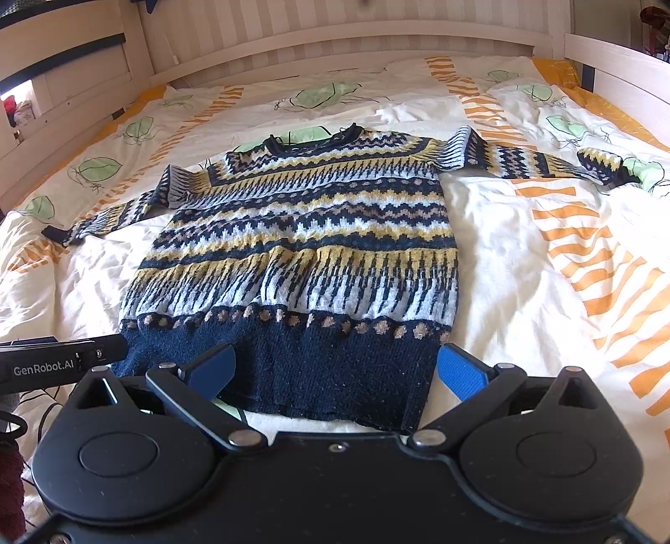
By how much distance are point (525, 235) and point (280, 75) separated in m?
1.248

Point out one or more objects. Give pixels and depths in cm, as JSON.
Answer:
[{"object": "hem", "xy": [318, 368], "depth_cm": 20.8}]

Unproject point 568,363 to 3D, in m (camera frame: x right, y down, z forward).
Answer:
(0.174, 0.068, 0.183)

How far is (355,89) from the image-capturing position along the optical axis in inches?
32.94

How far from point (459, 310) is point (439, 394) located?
7.6 centimetres

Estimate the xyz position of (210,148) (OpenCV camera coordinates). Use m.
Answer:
(-0.309, -0.300, 0.658)

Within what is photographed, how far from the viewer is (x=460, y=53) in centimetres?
94.3

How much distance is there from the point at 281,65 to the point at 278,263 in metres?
1.207

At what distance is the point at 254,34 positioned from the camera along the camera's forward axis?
1013 mm

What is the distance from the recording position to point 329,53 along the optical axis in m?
1.066

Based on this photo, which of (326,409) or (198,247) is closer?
(326,409)

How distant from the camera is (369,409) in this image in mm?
184

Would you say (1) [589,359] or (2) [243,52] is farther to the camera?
(2) [243,52]

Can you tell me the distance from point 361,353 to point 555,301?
0.566 ft

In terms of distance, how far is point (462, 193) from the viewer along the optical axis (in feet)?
1.184

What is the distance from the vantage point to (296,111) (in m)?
0.777

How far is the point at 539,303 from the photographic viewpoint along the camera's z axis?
0.225 meters

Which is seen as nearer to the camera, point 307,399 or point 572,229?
point 307,399
